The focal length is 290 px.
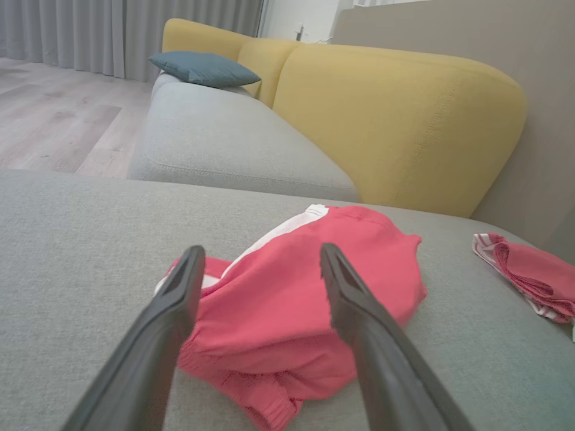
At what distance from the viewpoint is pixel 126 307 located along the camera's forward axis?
0.212 m

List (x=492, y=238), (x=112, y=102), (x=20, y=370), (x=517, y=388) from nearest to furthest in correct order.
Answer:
(x=20, y=370)
(x=517, y=388)
(x=492, y=238)
(x=112, y=102)

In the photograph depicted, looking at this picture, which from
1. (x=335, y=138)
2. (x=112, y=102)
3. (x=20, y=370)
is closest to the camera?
(x=20, y=370)

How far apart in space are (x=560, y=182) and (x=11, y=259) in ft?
3.258

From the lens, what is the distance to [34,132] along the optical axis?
132.1cm

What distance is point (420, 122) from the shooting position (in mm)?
693

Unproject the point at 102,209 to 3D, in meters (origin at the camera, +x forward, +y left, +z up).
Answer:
(0.317, 0.213, 0.008)

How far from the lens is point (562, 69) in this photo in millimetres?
716

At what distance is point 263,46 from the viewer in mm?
1945

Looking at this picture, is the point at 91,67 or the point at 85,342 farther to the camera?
the point at 91,67

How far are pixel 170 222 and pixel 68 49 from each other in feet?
12.413

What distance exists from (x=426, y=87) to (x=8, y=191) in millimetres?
790

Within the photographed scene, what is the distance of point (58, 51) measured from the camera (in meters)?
2.846

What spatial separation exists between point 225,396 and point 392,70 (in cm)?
86.4

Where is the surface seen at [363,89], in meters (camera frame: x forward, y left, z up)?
(0.892, -0.222, 0.370)

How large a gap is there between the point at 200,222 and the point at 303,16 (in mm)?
2385

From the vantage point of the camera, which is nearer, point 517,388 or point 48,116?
point 517,388

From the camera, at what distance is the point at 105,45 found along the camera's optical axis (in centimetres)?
296.3

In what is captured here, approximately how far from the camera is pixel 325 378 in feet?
0.627

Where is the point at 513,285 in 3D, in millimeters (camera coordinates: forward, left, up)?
(415, -309, -96)

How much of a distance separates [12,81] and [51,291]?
9.310 ft

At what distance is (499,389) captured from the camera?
25.4 cm
